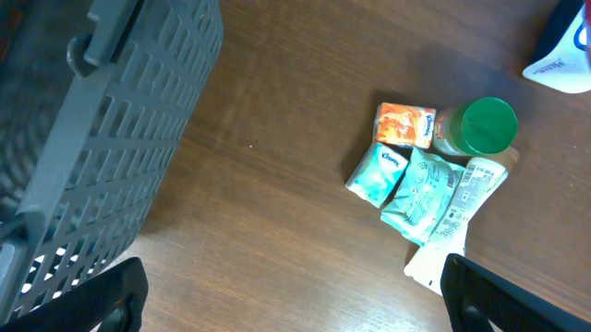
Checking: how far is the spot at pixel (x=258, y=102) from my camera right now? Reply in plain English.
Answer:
The z-distance from the camera to the spot at pixel (x=258, y=102) is 41.5 centimeters.
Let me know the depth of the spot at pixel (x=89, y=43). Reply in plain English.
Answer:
The distance between the lens and the spot at pixel (x=89, y=43) is 15.3 centimeters.
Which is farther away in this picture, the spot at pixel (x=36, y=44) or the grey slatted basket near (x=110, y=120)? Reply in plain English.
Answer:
Depth comparison of the spot at pixel (x=36, y=44) and the grey slatted basket near (x=110, y=120): the farther is the spot at pixel (x=36, y=44).
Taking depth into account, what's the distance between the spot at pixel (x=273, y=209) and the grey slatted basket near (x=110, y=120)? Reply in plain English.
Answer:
Going straight from the spot at pixel (x=273, y=209) to the grey slatted basket near (x=110, y=120) covers 25.9 centimeters.
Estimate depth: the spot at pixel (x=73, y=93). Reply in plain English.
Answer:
In this image, the depth of the spot at pixel (x=73, y=93) is roughly 16.4 centimeters.
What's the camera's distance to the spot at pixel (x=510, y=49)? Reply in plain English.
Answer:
Looking through the camera, the spot at pixel (x=510, y=49) is about 42.2 centimeters away.
